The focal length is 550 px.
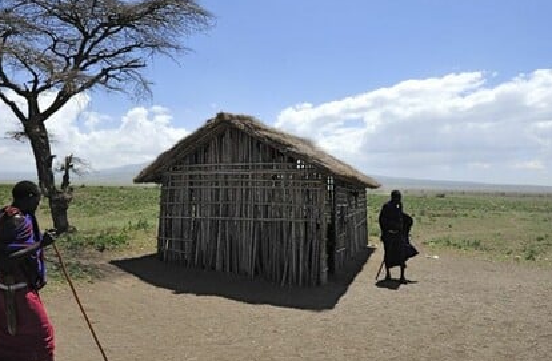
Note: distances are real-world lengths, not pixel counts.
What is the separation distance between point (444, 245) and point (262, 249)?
9.27 meters

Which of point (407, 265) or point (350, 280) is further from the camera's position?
point (407, 265)

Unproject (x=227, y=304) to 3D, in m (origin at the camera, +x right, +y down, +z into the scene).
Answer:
(-0.82, 2.07, 9.18)

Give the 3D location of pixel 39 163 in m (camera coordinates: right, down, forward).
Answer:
(-6.50, -0.47, 14.53)

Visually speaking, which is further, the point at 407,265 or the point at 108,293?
the point at 407,265

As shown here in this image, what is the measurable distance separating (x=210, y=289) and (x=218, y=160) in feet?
9.00

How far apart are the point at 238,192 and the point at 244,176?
0.35 metres

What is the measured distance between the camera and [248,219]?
1099 cm

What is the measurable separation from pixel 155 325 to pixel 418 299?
15.8 ft

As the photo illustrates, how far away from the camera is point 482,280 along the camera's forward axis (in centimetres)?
1230

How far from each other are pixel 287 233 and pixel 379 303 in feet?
7.11

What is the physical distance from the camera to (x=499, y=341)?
7412 millimetres

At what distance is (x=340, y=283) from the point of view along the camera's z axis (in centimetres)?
1122

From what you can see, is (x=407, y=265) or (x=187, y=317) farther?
(x=407, y=265)

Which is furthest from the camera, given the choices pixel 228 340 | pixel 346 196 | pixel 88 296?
pixel 346 196

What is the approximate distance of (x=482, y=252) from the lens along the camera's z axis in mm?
17103

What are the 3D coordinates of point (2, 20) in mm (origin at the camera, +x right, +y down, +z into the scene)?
(-7540, -4400, 14341)

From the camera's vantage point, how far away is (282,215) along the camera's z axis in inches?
422

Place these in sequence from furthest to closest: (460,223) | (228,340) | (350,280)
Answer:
(460,223)
(350,280)
(228,340)

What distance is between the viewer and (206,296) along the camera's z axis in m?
9.70

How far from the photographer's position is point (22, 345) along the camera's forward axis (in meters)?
4.28

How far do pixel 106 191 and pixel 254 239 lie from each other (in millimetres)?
37872

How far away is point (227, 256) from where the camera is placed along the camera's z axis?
37.0 ft
